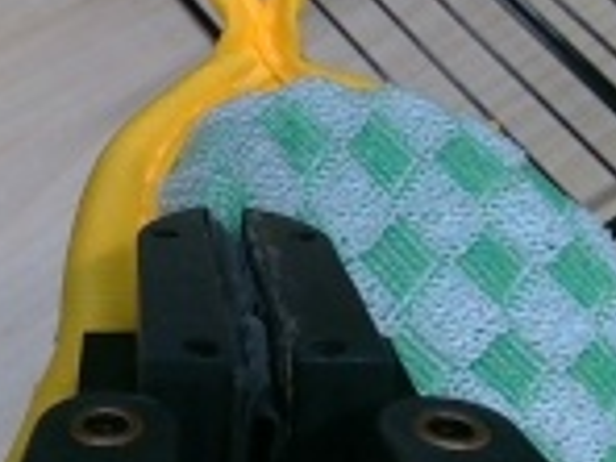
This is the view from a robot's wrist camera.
[request] how far apart the spot at pixel (310,168) and the spot at pixel (168,289)
Use cm.
[reply] Looks like 6.2 cm.
[request] At what distance from the camera does the spot at pixel (260,35) appear (cm)?
[reply] It's about 17.3 cm away.
[request] Check if the spot at pixel (168,289) is closer to camera than the spot at pixel (31,285). (Y/N)
[reply] Y
[request] Along the viewing direction, how far away is the spot at pixel (255,214) (cm)?
[reply] Maybe 12.6 cm.
[request] How far is the spot at pixel (368,231) from the spot at pixel (255,214) (cm)?
[reply] Around 2.5 cm.
